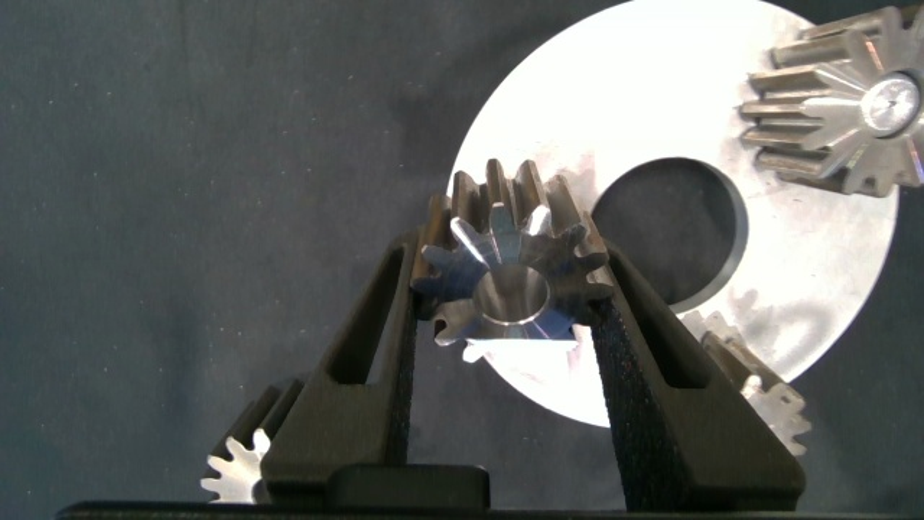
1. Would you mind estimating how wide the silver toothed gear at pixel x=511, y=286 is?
1.5 inches
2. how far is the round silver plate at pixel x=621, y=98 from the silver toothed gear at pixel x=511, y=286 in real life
2.8 inches
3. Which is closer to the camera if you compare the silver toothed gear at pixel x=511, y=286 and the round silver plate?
The silver toothed gear
